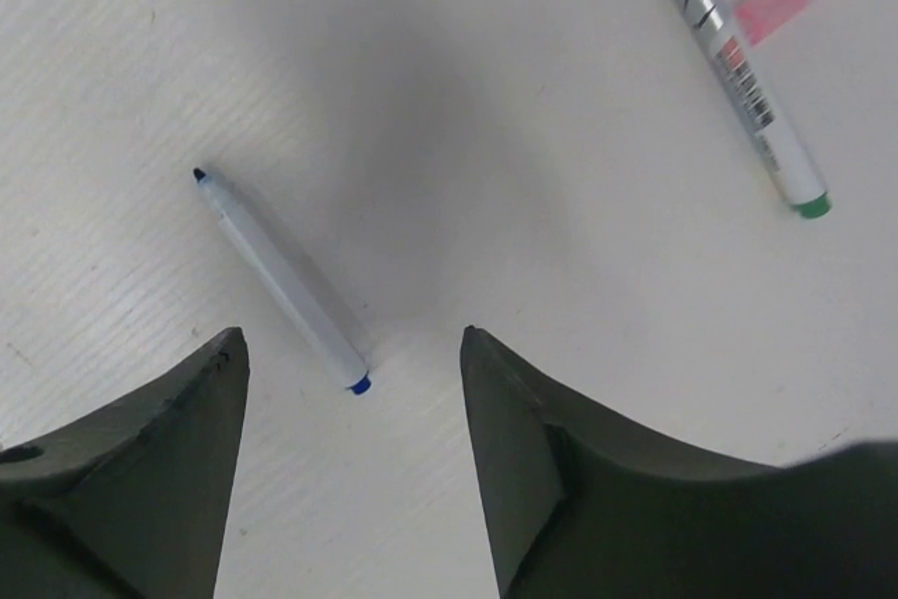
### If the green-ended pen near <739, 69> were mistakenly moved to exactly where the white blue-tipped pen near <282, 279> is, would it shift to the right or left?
left

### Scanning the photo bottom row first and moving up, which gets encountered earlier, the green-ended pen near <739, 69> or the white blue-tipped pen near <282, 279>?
the white blue-tipped pen

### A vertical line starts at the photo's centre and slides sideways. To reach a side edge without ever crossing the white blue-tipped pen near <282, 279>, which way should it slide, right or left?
right

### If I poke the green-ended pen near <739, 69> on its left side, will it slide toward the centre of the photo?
no

